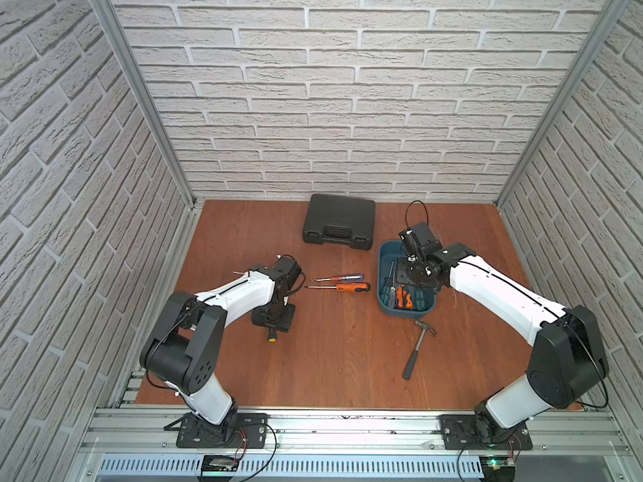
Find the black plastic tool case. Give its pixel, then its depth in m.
(322, 210), 1.164 m
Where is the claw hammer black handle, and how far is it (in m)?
(408, 371), 0.844 m
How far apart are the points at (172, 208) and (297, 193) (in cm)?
44.7
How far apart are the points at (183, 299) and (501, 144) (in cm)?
106.0
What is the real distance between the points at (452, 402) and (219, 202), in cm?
101.5
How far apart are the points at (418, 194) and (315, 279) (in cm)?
54.4
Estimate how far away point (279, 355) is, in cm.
87.2
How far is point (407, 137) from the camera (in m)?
1.059
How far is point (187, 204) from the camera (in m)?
1.248
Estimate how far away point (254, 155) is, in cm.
112.1
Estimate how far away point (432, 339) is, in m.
0.903
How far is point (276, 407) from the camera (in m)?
0.799
